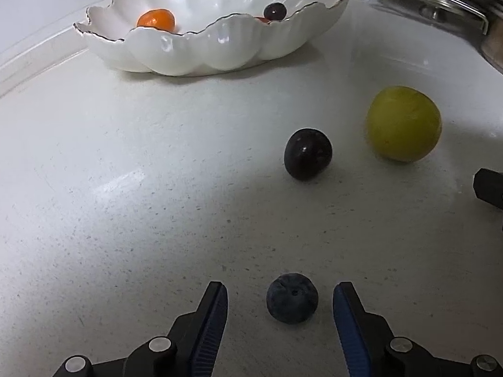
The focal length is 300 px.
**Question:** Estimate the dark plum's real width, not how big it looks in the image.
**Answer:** 0.030m

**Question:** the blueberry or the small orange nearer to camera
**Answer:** the blueberry

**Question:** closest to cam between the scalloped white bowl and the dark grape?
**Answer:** the scalloped white bowl

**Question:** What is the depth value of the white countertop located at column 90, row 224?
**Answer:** 0.155m

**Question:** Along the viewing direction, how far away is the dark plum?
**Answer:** 0.161m

